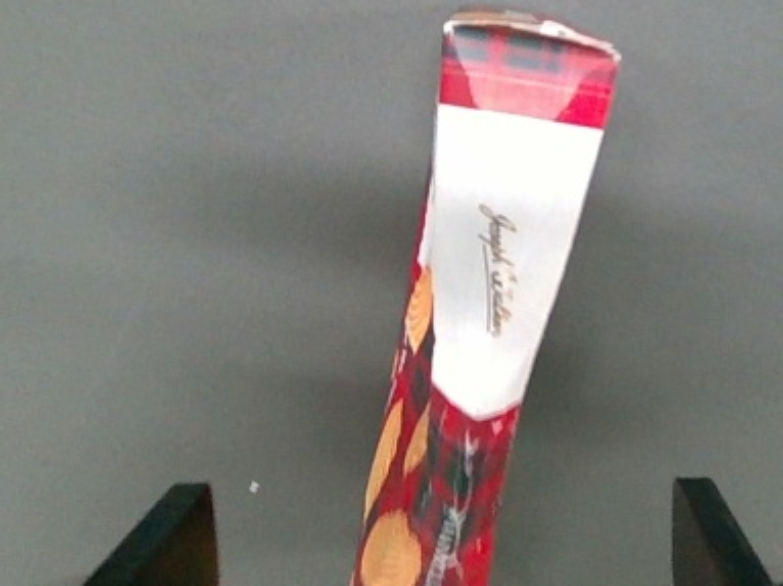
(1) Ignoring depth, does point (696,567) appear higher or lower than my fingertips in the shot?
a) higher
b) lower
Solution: b)
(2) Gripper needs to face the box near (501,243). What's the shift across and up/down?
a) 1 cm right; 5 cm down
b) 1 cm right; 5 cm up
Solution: b)
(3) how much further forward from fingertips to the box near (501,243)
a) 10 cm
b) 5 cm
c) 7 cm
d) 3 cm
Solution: d)
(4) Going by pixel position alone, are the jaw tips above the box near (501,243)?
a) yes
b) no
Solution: b)
